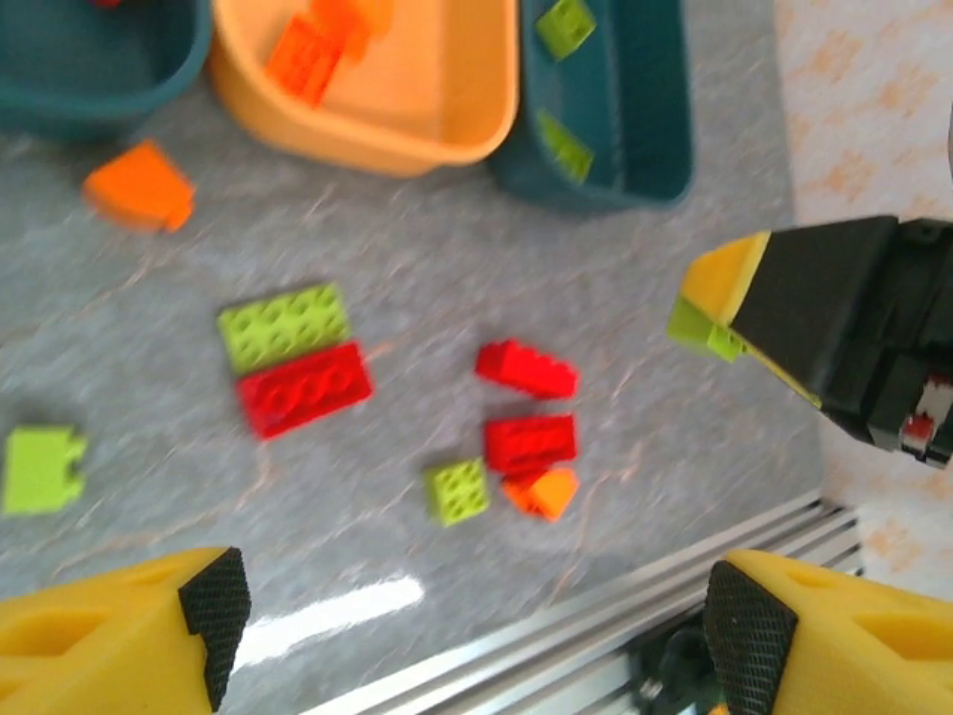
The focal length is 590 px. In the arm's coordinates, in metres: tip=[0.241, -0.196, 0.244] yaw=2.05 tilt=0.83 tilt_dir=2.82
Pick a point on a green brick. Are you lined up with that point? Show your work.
Green brick: pixel (697, 321)
Spot straight below the gripper: (183, 469)
Gap right in the picture ~ 0.156 m
Gap up in the picture ~ 0.062 m
Picture right, in the arm's axes = (cos(yaw), sin(yaw)) = (cos(2.05), sin(2.05)) = (-0.461, 0.887)
Picture up, in the arm's axes = (-sin(yaw), cos(yaw)) = (-0.887, -0.461)
Move = gap right * picture right + gap up * picture up = 0.156 * (-0.461, 0.887) + 0.062 * (-0.887, -0.461) = (-0.127, 0.110) m
Target = tip + move = (0.241, -0.196) + (-0.127, 0.110) = (0.114, -0.086) m
Distance to move = sqrt((-0.127)**2 + 0.110**2) = 0.168 m
Lined up (within 0.02 m)? 0.168 >= 0.02, so no
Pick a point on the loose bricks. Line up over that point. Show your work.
Loose bricks: pixel (306, 388)
Spot straight below the gripper: (183, 469)
Gap right in the picture ~ 0.053 m
Gap up in the picture ~ 0.040 m
Picture right, in the arm's axes = (cos(yaw), sin(yaw)) = (cos(2.05), sin(2.05)) = (-0.461, 0.887)
Picture up, in the arm's axes = (-sin(yaw), cos(yaw)) = (-0.887, -0.461)
Move = gap right * picture right + gap up * picture up = 0.053 * (-0.461, 0.887) + 0.040 * (-0.887, -0.461) = (-0.060, 0.029) m
Target = tip + move = (0.241, -0.196) + (-0.060, 0.029) = (0.181, -0.167) m
Distance to move = sqrt((-0.060)**2 + 0.029**2) = 0.067 m
Lined up before moving (within 0.02 m)? 0.067 >= 0.02, so no
